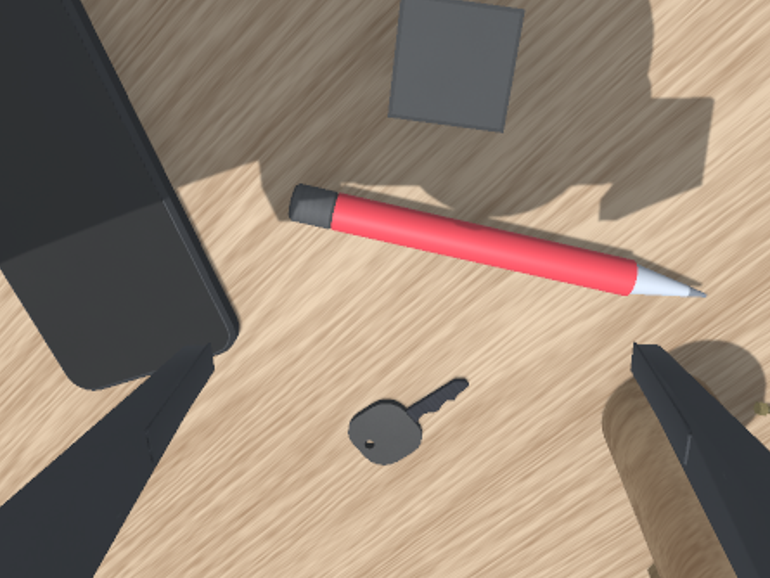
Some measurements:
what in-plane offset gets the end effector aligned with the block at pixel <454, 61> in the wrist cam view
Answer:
Adjust 0.008 metres to the right and 0.065 metres up.
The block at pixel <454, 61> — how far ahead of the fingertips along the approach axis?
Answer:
Still 0.040 metres.
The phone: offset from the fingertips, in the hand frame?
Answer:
0.122 metres to the left, 0.032 metres up and 0.064 metres forward from the fingertips.
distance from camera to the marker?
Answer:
About 0.191 metres from the camera.
